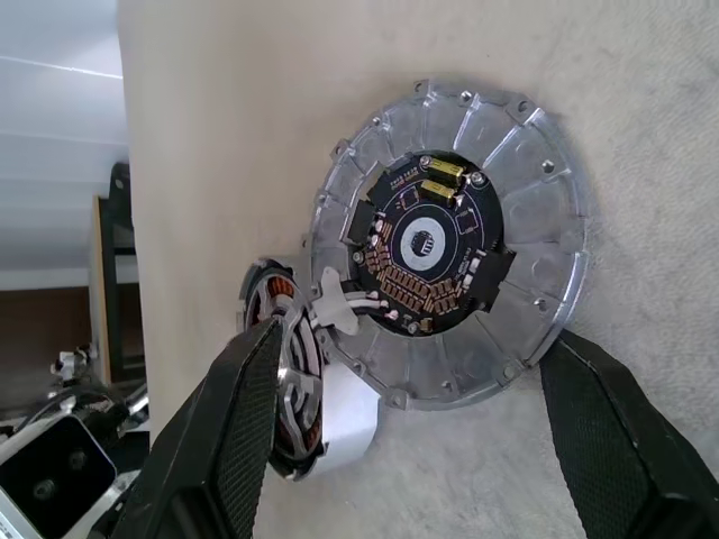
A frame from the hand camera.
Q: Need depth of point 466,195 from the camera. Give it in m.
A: Around 0.105 m
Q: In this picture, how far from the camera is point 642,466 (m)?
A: Around 0.064 m
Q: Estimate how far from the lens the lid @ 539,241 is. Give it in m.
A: Around 0.091 m
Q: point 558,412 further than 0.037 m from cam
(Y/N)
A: Y
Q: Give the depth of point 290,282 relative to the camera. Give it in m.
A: Around 0.160 m
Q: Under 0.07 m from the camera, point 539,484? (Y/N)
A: N
